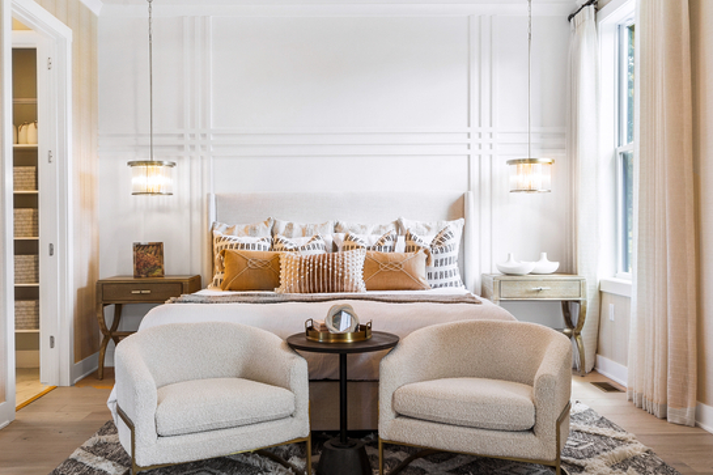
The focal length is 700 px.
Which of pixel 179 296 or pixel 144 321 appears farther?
pixel 179 296

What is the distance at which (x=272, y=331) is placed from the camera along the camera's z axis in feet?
11.8

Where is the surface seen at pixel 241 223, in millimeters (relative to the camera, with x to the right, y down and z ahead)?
(-933, -113, 5587)

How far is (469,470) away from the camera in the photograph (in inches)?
123

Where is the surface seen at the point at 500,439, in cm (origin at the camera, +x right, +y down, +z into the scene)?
(57, 80, 277)

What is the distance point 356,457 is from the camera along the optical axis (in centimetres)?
300

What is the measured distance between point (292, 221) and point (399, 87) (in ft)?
4.57

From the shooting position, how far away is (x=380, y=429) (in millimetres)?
2942

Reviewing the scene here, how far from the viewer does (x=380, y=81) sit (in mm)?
5654

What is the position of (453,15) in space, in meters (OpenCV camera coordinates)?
(0.77, -1.78, 5.65)

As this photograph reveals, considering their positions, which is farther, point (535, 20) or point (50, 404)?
point (535, 20)

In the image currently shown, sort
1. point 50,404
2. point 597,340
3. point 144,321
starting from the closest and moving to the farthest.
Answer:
point 144,321 < point 50,404 < point 597,340

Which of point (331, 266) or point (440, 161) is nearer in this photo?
point (331, 266)

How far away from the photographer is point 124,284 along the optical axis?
504 centimetres

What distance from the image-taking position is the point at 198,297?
4254mm

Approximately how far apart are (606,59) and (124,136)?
3.81m

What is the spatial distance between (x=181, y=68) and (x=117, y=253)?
5.17 feet

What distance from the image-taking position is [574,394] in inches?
179

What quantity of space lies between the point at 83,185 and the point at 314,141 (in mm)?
1818

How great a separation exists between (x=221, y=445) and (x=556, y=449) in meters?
1.33

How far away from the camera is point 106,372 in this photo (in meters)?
5.28

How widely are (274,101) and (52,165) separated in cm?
177

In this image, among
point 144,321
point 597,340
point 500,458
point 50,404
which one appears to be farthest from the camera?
point 597,340
